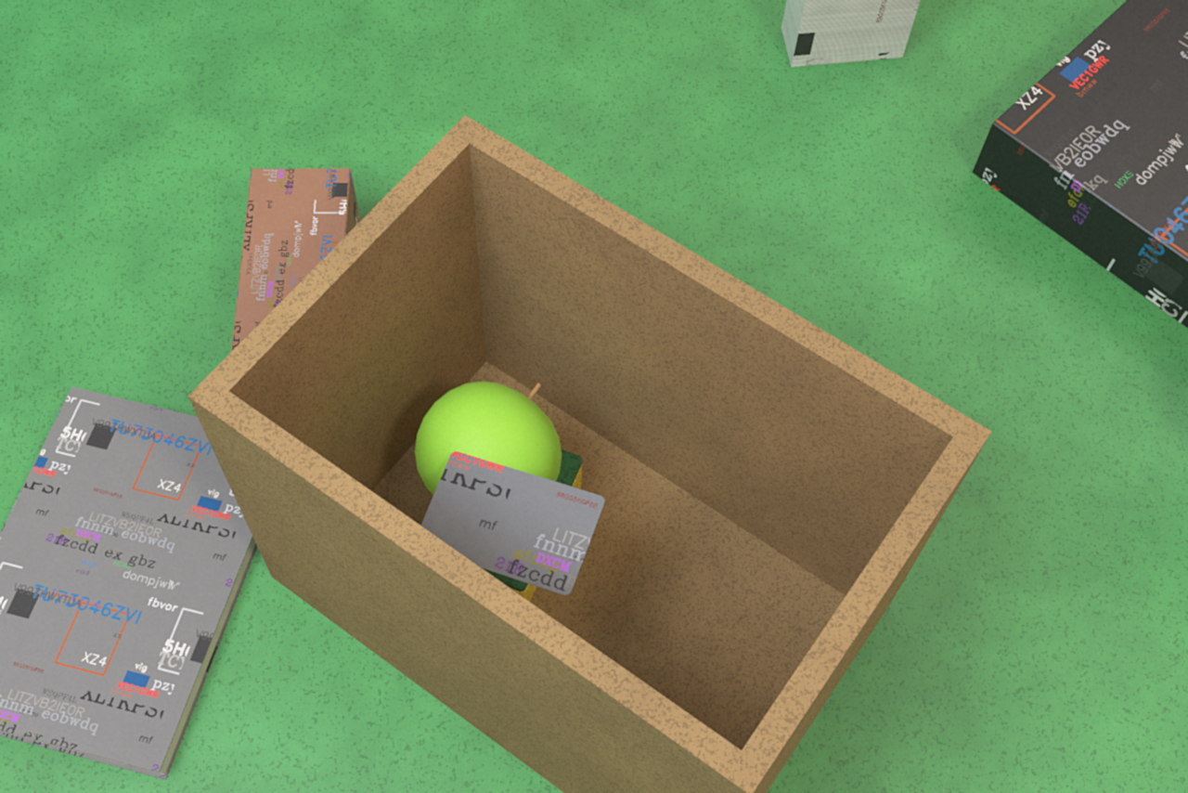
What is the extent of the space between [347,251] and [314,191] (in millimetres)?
200

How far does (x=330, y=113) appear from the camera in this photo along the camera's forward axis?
1.003m

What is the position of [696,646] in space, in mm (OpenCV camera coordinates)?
(58, 142, 823)

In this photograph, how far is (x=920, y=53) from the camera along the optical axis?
104.3 centimetres

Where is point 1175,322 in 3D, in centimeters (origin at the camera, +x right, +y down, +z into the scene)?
(37.8, -4.8, 93.9)

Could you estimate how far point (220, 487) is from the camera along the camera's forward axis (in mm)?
847

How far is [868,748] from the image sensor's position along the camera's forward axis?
800 millimetres

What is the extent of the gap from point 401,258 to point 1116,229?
478mm

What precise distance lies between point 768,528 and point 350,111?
1.379ft

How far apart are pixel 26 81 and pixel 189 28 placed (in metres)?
0.118

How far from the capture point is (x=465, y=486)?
743mm

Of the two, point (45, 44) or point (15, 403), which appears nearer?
point (15, 403)

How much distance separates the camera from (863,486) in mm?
730

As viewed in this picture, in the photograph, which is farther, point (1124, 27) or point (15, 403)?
point (1124, 27)

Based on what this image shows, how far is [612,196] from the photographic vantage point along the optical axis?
0.976 metres

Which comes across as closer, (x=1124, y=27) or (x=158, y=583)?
(x=158, y=583)

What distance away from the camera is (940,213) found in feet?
3.202
